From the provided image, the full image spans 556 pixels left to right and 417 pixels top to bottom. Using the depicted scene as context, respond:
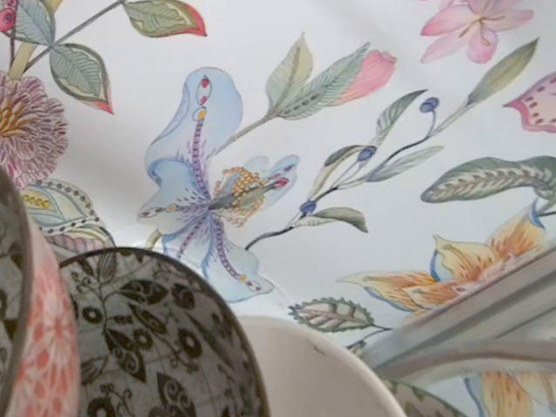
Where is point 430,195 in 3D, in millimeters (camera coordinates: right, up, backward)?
(103, 13, -526)

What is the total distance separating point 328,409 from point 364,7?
0.720 feet

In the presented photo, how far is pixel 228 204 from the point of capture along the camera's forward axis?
0.45 meters

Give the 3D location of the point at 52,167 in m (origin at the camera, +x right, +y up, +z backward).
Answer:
(-0.133, 0.022, -0.338)

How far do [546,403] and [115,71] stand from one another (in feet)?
1.55

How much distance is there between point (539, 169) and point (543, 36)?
12.9 cm

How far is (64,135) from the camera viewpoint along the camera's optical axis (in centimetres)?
32.7

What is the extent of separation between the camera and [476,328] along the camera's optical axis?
644mm

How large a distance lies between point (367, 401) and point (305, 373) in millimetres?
22

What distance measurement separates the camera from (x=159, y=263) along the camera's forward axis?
0.629 ft

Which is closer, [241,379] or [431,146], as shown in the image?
[241,379]

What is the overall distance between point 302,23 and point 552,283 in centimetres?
36.3

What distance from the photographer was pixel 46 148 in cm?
32.8

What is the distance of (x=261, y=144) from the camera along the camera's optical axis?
417 mm

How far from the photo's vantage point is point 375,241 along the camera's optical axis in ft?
1.81

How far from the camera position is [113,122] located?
341 mm

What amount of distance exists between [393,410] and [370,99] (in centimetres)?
23.9

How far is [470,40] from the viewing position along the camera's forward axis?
1.374 ft

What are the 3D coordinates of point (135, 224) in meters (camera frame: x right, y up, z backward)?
(-0.099, -0.012, -0.413)
